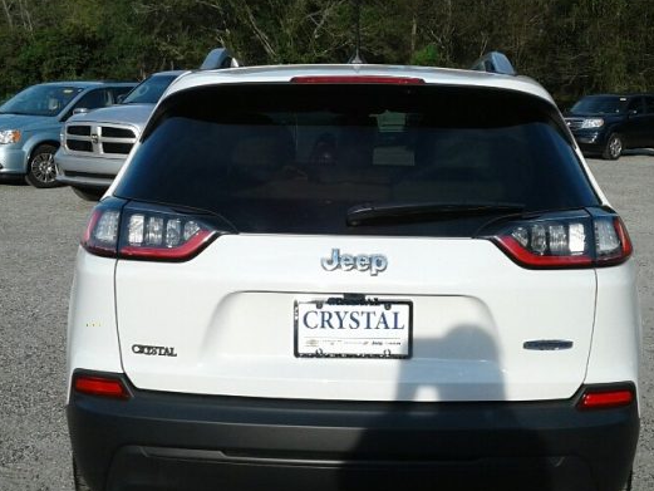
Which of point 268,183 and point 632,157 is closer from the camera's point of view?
point 268,183

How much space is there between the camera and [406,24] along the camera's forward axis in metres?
38.8

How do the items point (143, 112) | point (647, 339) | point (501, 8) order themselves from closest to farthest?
point (647, 339), point (143, 112), point (501, 8)

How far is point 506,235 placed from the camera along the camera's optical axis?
2747mm

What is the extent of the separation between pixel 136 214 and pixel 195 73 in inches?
27.9

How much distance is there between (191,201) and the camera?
112 inches

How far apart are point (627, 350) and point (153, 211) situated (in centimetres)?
154

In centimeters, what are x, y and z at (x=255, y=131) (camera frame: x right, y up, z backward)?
(-24, 38, -301)

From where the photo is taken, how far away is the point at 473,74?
3.22 m

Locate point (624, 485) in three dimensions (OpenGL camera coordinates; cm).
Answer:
(96, -78, -293)

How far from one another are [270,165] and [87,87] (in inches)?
526

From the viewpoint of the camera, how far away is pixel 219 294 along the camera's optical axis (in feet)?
9.03

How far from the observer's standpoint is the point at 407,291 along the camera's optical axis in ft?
8.90

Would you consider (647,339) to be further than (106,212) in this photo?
Yes

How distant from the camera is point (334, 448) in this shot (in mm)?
2670

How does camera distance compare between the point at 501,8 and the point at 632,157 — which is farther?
the point at 501,8

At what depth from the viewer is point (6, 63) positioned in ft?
176

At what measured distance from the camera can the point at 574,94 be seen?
37808 mm

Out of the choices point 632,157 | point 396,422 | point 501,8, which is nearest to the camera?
point 396,422

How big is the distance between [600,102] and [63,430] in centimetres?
2355

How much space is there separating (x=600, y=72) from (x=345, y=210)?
114ft

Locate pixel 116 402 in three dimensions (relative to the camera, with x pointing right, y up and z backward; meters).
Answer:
(-0.65, -0.48, -2.79)

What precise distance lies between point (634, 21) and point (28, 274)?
1255 inches
